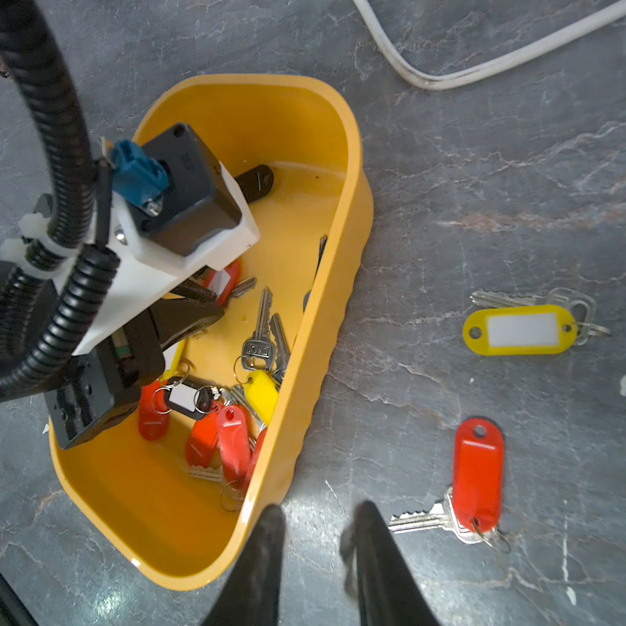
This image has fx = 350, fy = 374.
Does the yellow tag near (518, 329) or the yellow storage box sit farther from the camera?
The yellow storage box.
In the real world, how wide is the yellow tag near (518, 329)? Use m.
About 0.022 m.
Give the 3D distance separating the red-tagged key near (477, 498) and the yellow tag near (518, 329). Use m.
About 0.080 m.
